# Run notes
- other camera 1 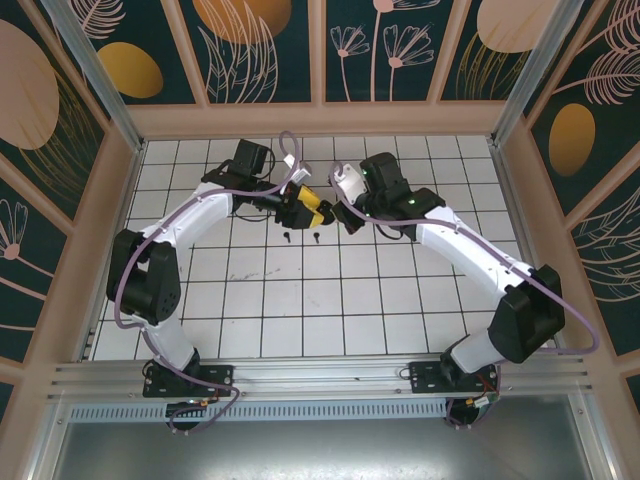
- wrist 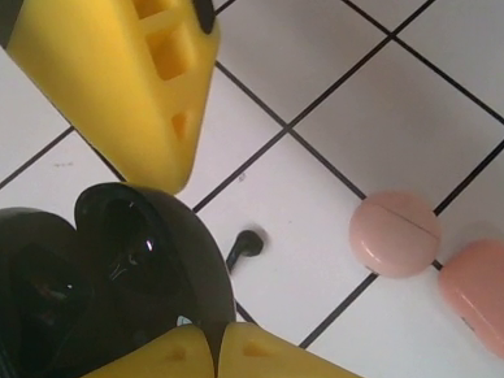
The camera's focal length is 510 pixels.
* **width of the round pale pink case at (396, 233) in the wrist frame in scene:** 0.049m
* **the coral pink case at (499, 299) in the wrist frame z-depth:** 0.264m
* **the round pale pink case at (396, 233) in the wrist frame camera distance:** 0.281m
